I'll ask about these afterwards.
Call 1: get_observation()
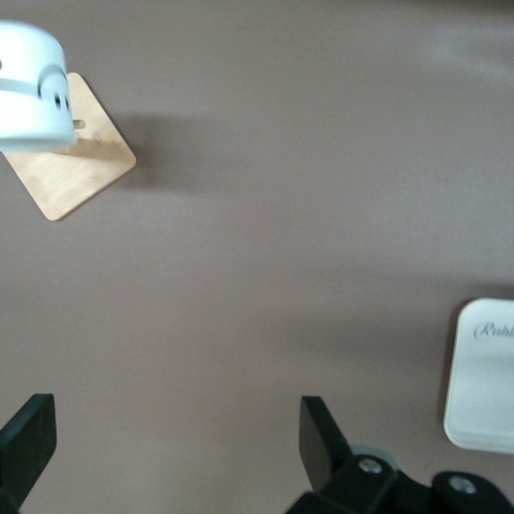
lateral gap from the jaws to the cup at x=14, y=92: Left by 14 centimetres.
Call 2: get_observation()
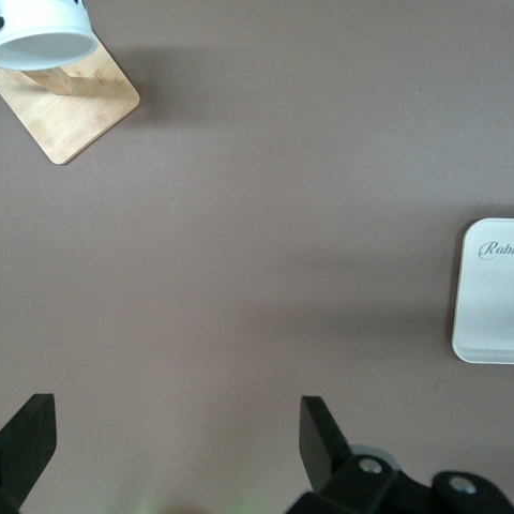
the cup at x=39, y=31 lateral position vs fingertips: Left by 12 centimetres.
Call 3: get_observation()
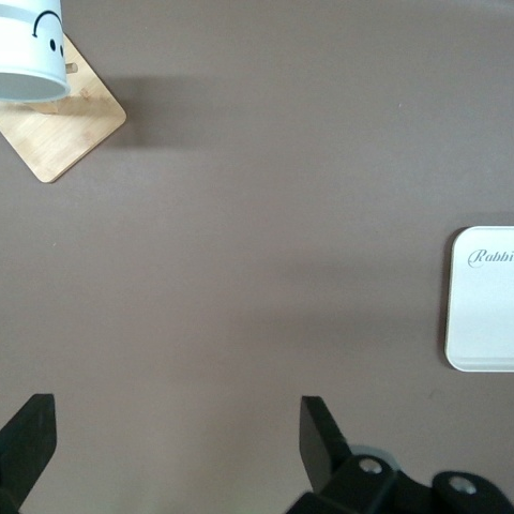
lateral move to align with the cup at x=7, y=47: Left by 14 centimetres.
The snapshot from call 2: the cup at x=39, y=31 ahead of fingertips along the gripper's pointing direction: 17 centimetres.
